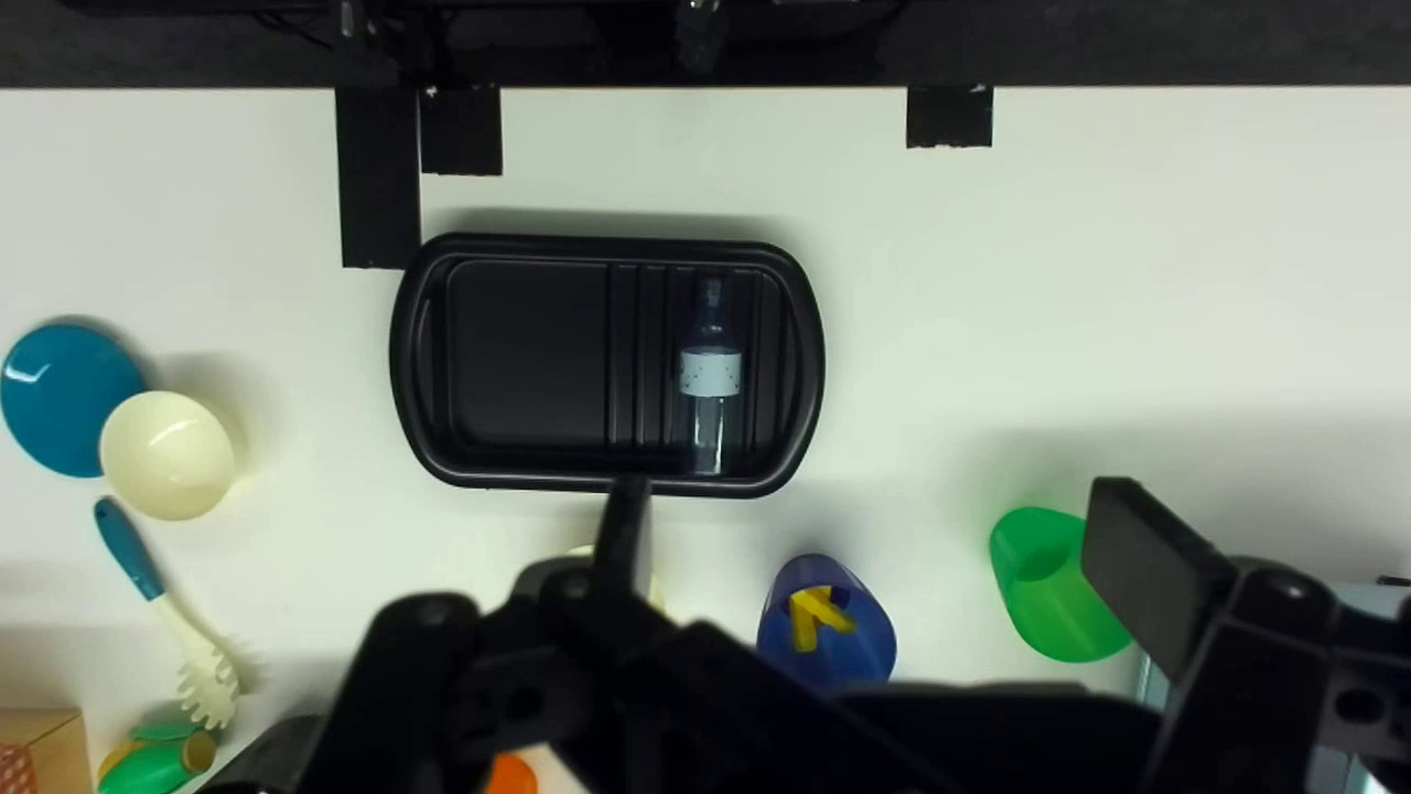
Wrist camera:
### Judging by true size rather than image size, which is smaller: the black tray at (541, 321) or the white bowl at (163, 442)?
white bowl

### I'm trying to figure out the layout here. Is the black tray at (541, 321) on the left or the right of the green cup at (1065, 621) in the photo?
left

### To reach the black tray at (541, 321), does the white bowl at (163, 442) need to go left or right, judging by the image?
right

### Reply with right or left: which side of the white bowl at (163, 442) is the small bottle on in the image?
right

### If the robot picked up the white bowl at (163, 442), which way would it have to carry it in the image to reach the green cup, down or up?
down

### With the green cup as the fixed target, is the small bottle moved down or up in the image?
down

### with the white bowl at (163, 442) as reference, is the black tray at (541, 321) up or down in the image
up

